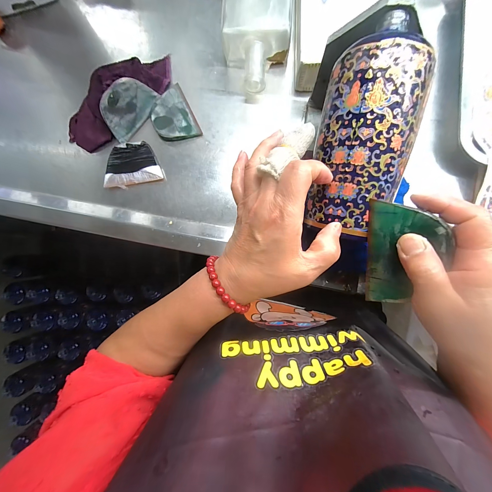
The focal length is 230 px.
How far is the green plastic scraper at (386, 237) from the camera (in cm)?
19.2
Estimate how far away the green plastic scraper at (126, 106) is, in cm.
32.2
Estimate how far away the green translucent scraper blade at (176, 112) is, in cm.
32.9
